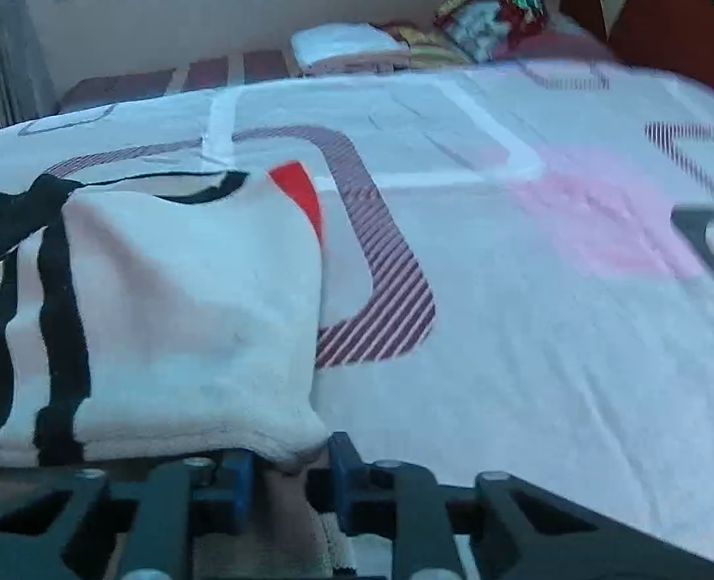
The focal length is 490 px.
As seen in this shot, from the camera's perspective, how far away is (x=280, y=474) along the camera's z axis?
13.2 cm

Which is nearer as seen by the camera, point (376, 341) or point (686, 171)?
point (376, 341)

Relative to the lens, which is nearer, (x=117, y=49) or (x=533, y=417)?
(x=533, y=417)

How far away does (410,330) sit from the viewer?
213 mm

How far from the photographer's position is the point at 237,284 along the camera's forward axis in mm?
187

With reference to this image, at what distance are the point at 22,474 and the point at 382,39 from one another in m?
1.428

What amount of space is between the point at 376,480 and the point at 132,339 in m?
0.109

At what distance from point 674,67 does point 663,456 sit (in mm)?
1620

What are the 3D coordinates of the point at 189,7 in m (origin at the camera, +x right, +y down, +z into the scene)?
(-0.590, -1.079, 1.550)

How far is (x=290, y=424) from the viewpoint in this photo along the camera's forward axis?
0.134m

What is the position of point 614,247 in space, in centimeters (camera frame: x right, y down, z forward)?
(16.0, -2.9, 27.4)

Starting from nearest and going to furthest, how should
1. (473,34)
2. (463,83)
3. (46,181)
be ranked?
(46,181) → (463,83) → (473,34)

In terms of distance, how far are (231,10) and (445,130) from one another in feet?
5.306

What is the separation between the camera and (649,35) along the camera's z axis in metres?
1.298

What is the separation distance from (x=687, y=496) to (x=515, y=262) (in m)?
0.149

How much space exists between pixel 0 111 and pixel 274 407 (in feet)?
6.684

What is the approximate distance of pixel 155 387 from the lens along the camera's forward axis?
14.3cm

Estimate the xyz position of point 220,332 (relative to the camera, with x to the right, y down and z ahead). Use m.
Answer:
(-0.047, 0.014, 0.163)

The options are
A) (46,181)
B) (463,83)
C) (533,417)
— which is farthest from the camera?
(463,83)

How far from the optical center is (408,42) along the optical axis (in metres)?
1.325

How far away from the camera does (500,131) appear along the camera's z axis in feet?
1.289

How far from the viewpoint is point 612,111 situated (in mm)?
452
